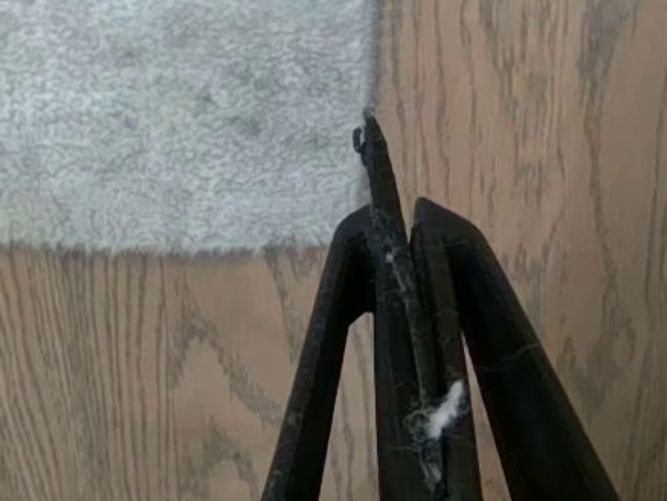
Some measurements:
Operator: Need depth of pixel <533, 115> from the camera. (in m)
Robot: 0.477 m.
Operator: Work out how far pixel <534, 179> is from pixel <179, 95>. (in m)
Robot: 0.177 m.
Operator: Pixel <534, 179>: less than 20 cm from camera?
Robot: No.
